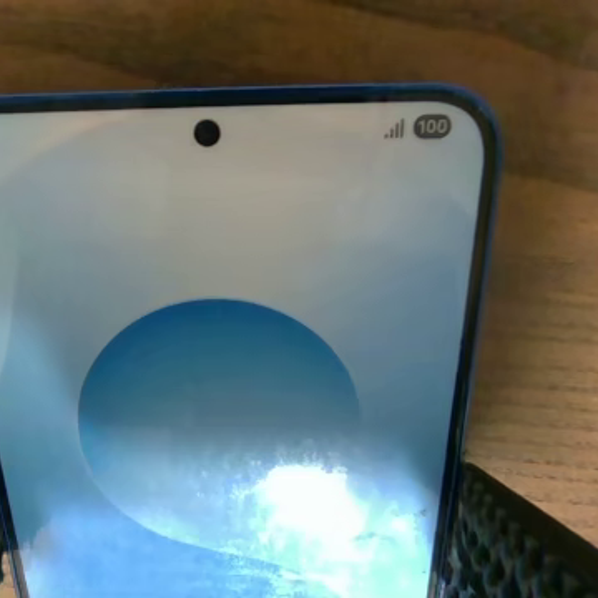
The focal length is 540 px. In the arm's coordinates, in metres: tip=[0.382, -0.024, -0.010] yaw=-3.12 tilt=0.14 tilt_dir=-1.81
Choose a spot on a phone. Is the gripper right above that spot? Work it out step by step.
Phone: pixel (216, 241)
Going straight down, the gripper lands at: (224, 490)
Gap right in the picture ≈ -0.001 m
Gap up in the picture ≈ 0.046 m
Picture right, in the arm's axes = (cos(yaw), sin(yaw)) = (cos(-3.12), sin(-3.12)) = (-1.000, -0.022)
Picture up, in the arm's axes = (-sin(yaw), cos(yaw)) = (0.022, -1.000)
Move = gap right × picture right + gap up × picture up = -0.001 × (-1.000, -0.022) + 0.046 × (0.022, -1.000) = (0.002, -0.046) m
Target = tip + move = (0.382, -0.024) + (0.002, -0.046) = (0.384, -0.070) m
Distance to move = √(0.002² + (-0.046)²) = 0.046 m
Lined up (within 0.02 m)? 0.046 ≥ 0.02, so no
